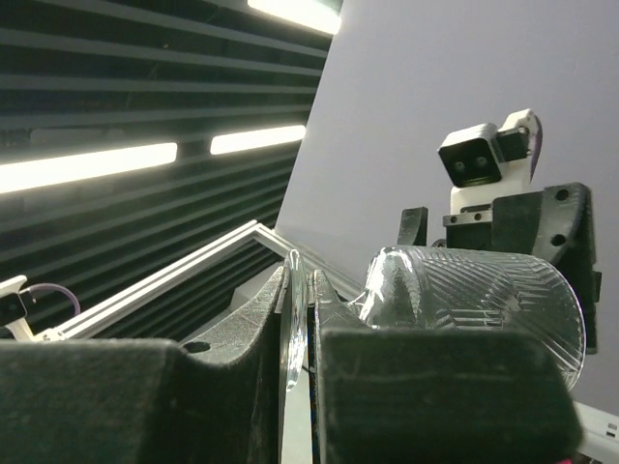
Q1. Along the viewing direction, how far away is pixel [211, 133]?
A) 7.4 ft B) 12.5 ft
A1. A

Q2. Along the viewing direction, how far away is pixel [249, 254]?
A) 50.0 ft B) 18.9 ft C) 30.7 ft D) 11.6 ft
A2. D

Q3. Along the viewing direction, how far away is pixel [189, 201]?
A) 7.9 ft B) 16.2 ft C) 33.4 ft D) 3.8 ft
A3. A

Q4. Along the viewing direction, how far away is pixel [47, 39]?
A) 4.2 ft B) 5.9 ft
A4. A

